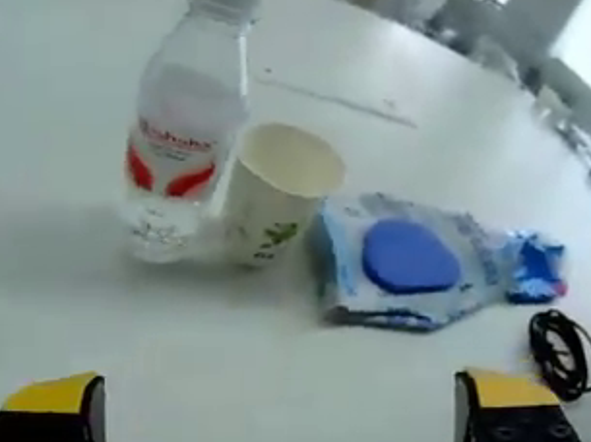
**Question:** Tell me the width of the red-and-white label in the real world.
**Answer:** ~48 mm

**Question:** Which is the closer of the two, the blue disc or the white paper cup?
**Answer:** The white paper cup

